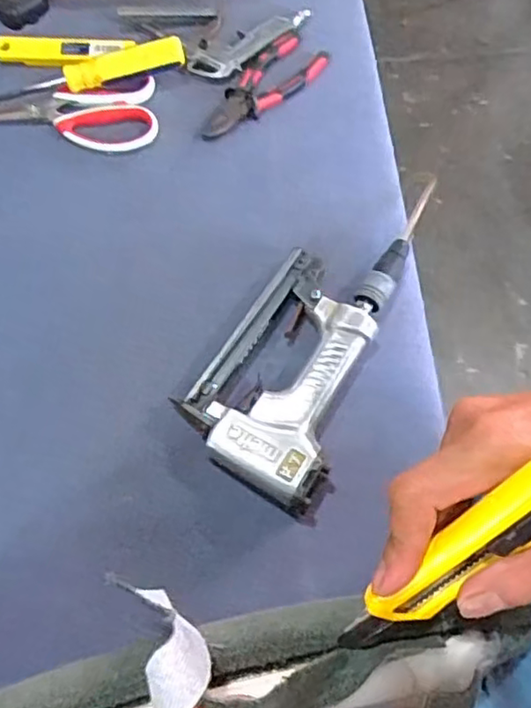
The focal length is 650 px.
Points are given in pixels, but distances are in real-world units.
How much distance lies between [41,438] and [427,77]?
1.47m

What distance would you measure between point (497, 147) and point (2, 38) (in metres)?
1.26

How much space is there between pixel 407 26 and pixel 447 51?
0.405 feet

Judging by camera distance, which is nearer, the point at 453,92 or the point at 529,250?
the point at 529,250

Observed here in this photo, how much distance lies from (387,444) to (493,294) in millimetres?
1011

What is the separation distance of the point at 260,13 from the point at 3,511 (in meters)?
0.56

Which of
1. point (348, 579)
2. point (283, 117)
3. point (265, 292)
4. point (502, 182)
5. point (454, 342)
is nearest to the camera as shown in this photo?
point (348, 579)

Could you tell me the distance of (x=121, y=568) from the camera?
49.7cm

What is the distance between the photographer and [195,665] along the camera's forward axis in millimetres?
247

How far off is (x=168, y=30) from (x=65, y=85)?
0.13 metres

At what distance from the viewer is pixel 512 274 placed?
143.0cm

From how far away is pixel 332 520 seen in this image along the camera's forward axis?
1.702 feet

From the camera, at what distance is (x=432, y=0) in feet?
5.67

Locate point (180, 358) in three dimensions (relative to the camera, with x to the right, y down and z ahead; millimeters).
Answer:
(-72, 4, 556)

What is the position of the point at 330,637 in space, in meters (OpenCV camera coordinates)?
(0.031, 0.134, 0.303)

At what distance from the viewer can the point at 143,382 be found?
1.804ft

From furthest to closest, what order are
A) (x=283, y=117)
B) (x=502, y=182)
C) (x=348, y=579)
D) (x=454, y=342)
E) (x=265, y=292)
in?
(x=502, y=182)
(x=454, y=342)
(x=283, y=117)
(x=265, y=292)
(x=348, y=579)

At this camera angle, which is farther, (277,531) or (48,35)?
(48,35)

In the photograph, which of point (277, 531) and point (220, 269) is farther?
point (220, 269)

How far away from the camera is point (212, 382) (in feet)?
1.73

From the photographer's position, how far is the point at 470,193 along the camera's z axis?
4.977ft

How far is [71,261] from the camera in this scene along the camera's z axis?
58.7cm

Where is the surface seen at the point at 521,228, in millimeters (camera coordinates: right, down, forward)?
(571, -279, 1453)
